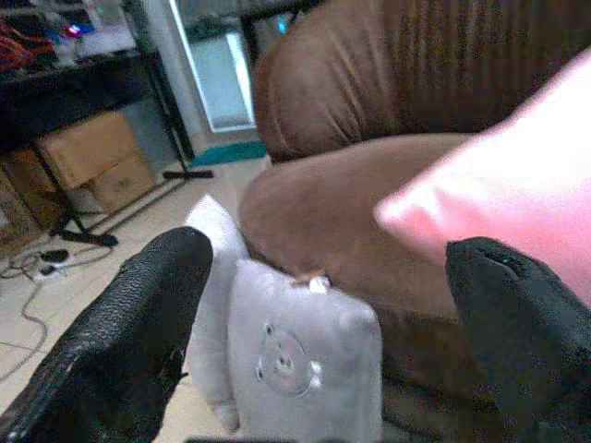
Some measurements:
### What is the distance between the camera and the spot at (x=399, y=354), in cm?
48.6 cm.

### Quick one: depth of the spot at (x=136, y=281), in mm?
70 mm.

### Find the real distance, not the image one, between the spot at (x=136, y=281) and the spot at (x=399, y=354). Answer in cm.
47.2 cm.

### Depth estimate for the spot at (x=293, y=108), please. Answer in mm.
821 mm.

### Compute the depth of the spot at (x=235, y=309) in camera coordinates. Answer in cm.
52.5 cm.

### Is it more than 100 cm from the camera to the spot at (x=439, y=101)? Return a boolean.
False

